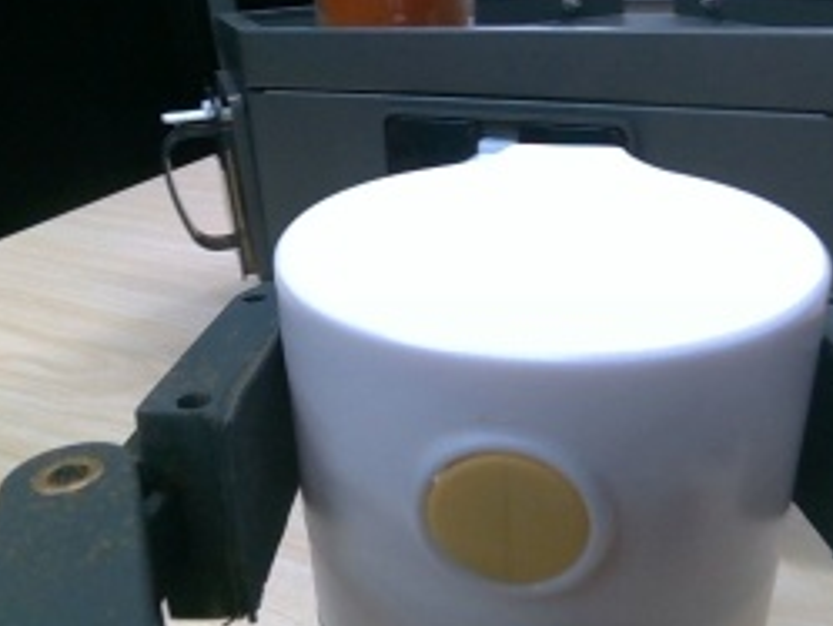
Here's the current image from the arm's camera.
As the camera sees it, how much left or right, up or down, and forward or back does the white container @ <546, 433> need to travel to get to the round yellow disc @ <506, 520>? -> 0.3 cm to the left; 0.9 cm down; 0.4 cm forward
Does the round yellow disc have a width above 3 cm? True or false? -> False
